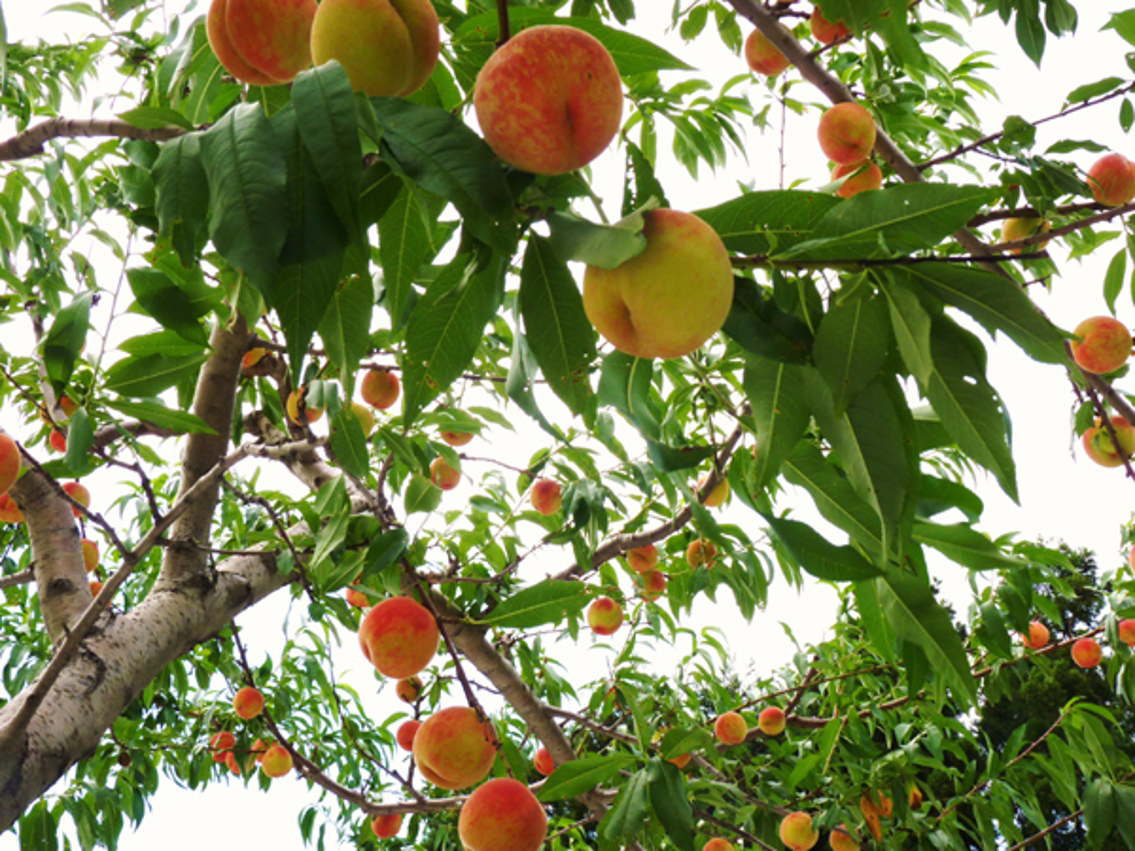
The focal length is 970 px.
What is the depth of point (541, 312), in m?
0.499
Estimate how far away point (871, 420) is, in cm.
48.8
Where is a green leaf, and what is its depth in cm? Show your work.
Location: (246, 191)
Edge pixels: (237, 106), (260, 288)
Apparent span = sqrt((260 - 237)^2 + (288 - 106)^2) = 183 px
True span ≈ 7.6 cm
Distance from the camera = focal length * true span / apparent span = 970 * 7.6 / 183 = 40.3 cm
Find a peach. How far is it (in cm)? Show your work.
Location: (663, 290)
Edge pixels: (608, 339), (719, 237)
Apparent span = sqrt((719 - 608)^2 + (339 - 237)^2) = 151 px
True span ≈ 7.2 cm
Distance from the camera = focal length * true span / apparent span = 970 * 7.2 / 151 = 46.3 cm
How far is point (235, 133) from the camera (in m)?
0.420
